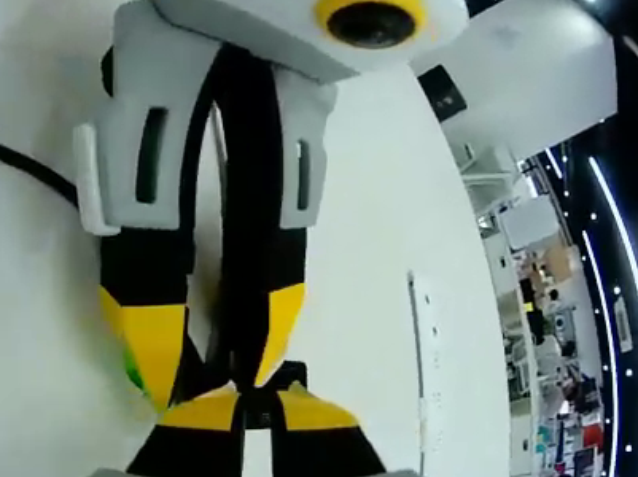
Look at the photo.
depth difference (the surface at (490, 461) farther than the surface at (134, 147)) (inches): 14.7
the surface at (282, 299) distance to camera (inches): 4.8
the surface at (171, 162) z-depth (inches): 3.2
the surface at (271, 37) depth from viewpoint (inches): 3.1
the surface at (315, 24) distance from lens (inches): 2.8
